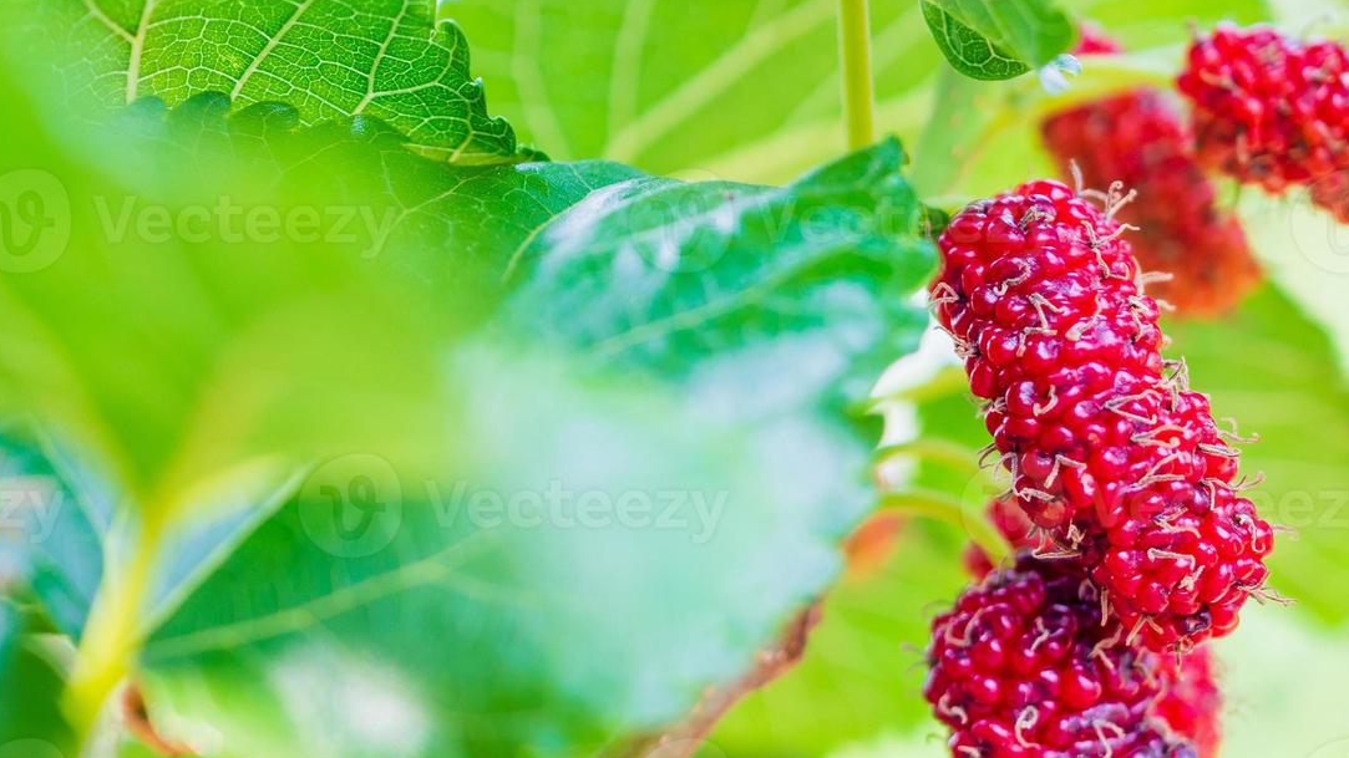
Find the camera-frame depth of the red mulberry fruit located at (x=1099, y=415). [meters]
0.149 meters
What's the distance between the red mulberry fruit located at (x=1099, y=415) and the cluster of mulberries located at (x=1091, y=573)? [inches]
0.4 inches
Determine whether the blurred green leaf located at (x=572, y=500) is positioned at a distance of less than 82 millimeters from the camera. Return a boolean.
false
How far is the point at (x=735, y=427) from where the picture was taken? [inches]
4.8 inches
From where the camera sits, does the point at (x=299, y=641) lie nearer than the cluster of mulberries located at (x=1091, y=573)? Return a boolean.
true
